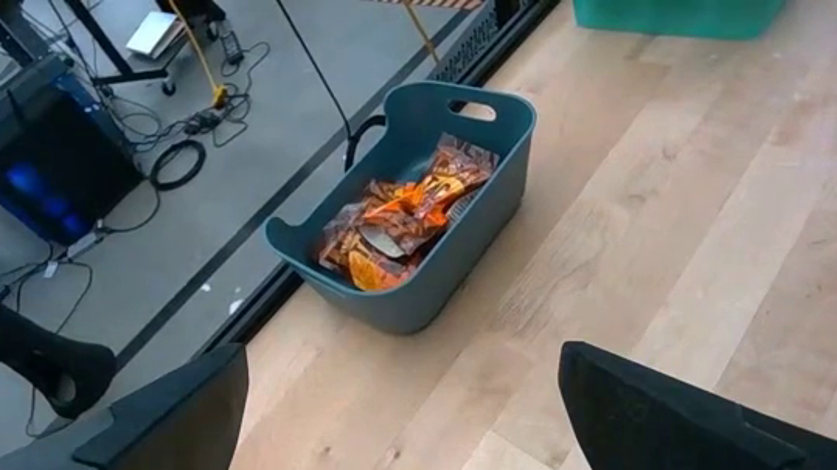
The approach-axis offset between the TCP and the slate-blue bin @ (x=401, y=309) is 22.3 cm.
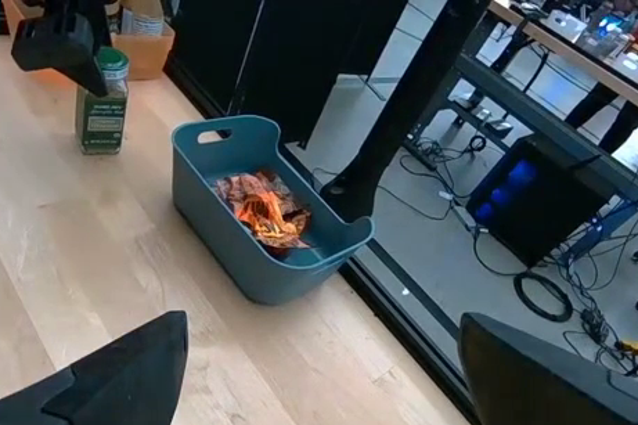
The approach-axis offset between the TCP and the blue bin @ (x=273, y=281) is 26.8 cm.
